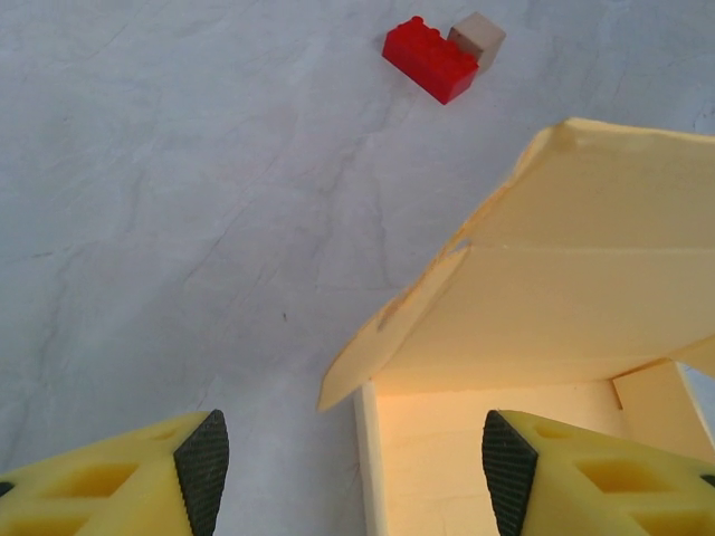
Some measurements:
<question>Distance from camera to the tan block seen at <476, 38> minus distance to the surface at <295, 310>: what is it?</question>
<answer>7.1 centimeters.</answer>
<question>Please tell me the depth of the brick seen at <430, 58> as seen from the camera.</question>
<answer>30.5 centimeters.</answer>
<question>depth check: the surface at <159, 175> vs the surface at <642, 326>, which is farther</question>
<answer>The surface at <159, 175>.</answer>
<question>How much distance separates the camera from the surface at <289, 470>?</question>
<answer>20.0 centimeters.</answer>
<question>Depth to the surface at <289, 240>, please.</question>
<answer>25.0 centimeters.</answer>
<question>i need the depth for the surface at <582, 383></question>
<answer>23.6 centimeters.</answer>
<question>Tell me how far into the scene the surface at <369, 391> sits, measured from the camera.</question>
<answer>18.9 centimeters.</answer>
